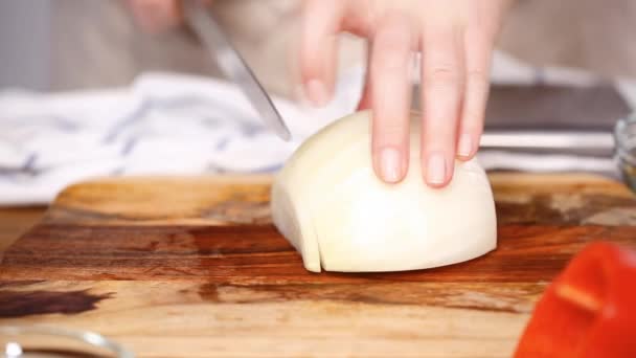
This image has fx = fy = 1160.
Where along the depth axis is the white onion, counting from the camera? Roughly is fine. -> Approximately 0.46 meters.
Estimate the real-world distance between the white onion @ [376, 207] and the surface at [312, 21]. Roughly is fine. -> Approximately 0.09 meters.
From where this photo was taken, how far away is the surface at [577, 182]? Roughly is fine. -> Approximately 0.55 meters.
